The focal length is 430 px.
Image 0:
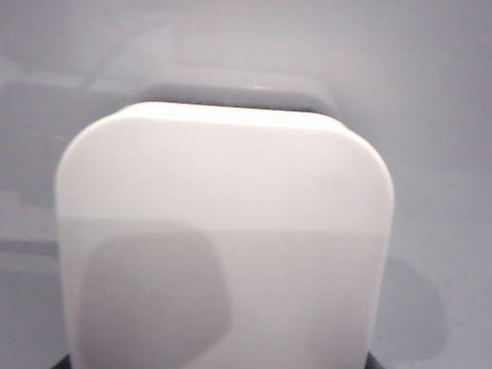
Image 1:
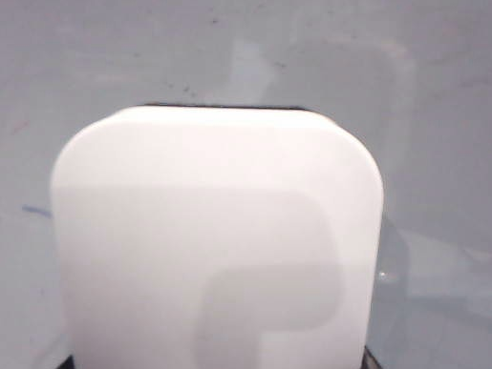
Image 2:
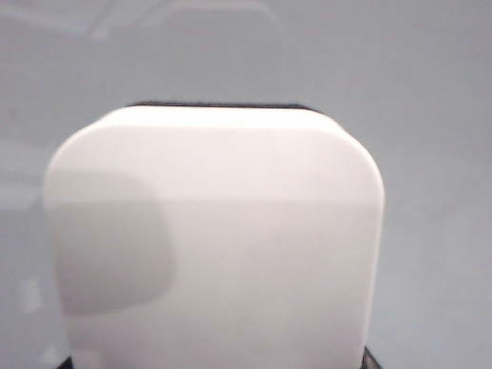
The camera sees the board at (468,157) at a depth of 17.2 cm.
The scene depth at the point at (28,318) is 17.9 cm.
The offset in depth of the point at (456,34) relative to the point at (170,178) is 8.4 cm.
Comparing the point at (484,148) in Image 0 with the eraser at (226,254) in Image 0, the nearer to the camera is the eraser at (226,254) in Image 0.
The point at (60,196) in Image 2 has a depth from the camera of 7.0 cm.
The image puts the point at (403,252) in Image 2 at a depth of 18.7 cm.
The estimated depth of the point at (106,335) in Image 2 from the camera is 7.9 cm.
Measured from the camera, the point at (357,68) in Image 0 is 10.0 cm away.
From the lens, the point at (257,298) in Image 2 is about 7.6 cm away.
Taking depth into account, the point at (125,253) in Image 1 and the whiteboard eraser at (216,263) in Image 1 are 1.5 cm apart.
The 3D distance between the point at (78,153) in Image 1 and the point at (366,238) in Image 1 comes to 4.9 cm.
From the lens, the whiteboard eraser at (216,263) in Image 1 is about 7.3 cm away.
